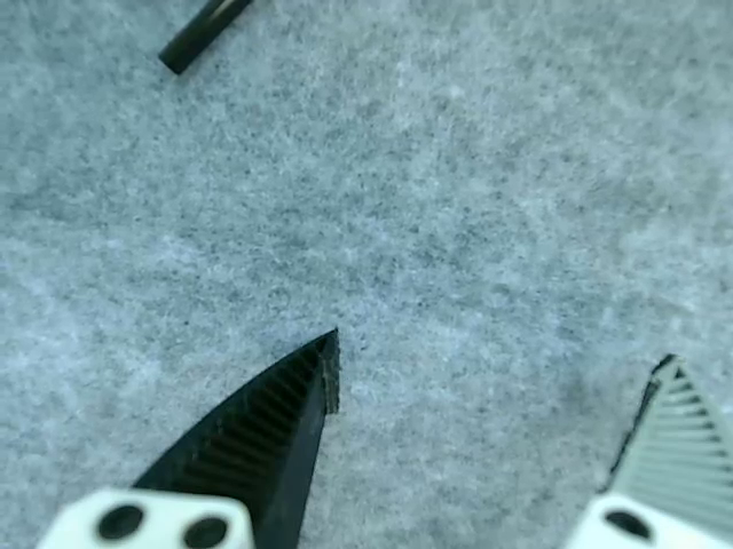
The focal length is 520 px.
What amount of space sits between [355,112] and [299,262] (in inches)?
1.34

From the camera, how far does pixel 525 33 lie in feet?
0.34

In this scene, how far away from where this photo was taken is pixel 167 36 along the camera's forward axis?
0.338 feet

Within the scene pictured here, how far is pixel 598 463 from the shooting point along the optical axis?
0.13m

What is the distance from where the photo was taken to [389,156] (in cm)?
10.8

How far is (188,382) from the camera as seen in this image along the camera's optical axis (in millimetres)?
121

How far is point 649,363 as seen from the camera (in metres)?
0.12

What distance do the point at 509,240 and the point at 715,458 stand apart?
54 millimetres

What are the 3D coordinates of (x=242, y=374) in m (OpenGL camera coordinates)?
(-0.029, -0.023, -0.121)

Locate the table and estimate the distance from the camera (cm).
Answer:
(458, 172), 10.9 cm

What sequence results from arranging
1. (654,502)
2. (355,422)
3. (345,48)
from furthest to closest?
(355,422), (345,48), (654,502)

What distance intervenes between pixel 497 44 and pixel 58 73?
0.290 ft

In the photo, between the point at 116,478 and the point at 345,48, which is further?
the point at 116,478

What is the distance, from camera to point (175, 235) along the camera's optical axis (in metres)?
0.11

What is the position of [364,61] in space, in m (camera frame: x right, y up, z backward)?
(0.000, 0.043, -0.104)

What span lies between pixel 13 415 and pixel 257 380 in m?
0.07

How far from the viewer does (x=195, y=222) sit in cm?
11.3

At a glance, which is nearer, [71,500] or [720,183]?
[720,183]
